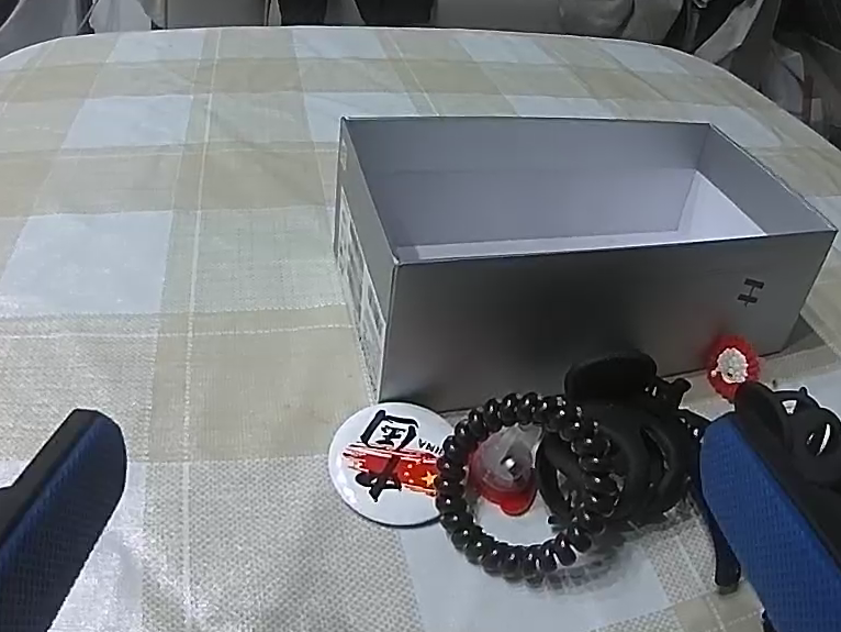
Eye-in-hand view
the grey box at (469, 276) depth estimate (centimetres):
19.4
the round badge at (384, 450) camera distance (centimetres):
20.0
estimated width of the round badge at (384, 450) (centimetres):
3.3
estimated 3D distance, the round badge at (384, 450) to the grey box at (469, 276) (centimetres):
6.0
